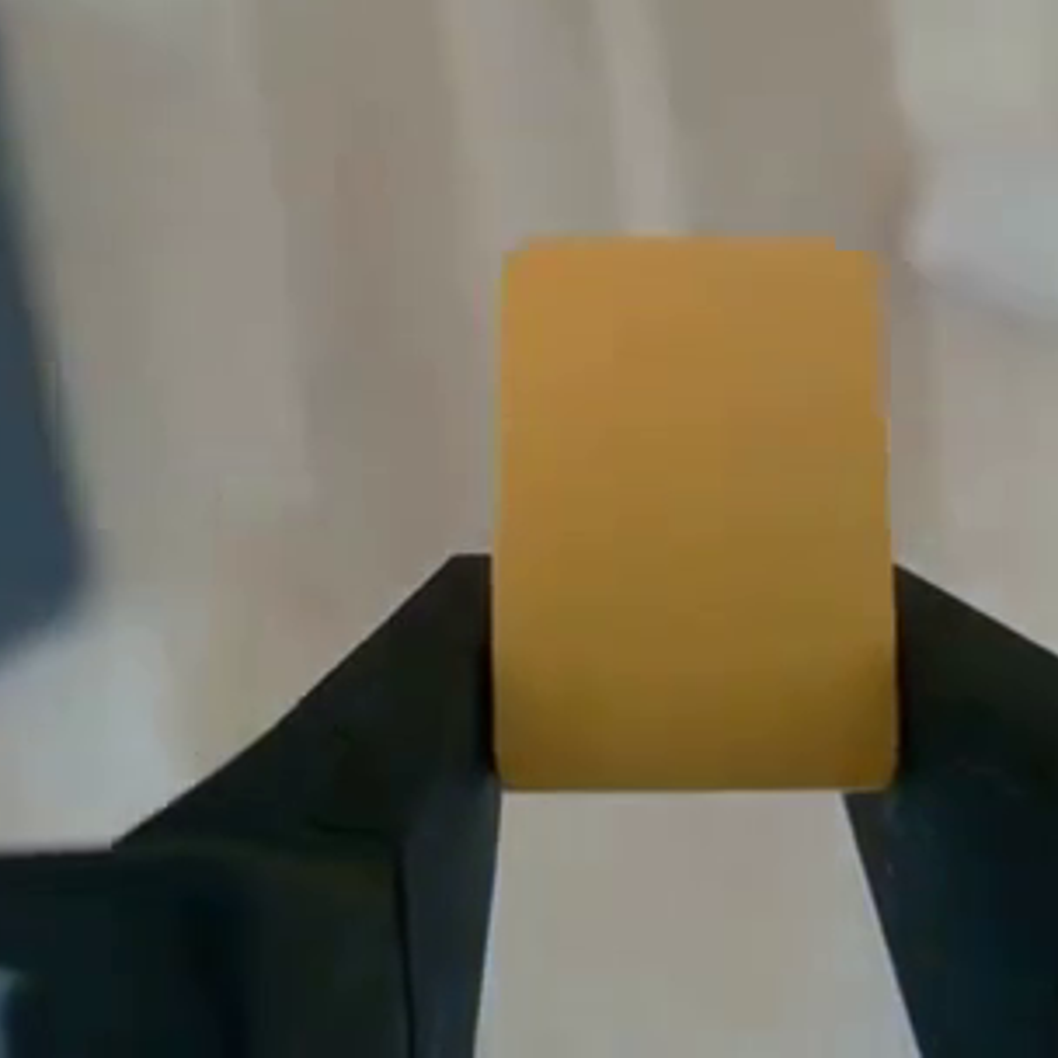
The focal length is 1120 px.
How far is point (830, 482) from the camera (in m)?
0.087
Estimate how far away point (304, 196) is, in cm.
25.9
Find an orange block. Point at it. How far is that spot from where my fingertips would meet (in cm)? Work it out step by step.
Where the fingertips would meet: pixel (661, 622), depth ≈ 10.9 cm
Orange block: pixel (690, 520), depth ≈ 8.7 cm
Ahead = object depth - fingertip depth = 8.7 - 10.9 = -2.2 cm
Right of the fingertips ≈ 0.0 cm
Down from the fingertips ≈ -1.2 cm
Total distance = √(ahead² + right² + down²) = √((-2.2)² + 0.0² + (-1.2)²) = 2.5 cm
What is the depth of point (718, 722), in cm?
8.4
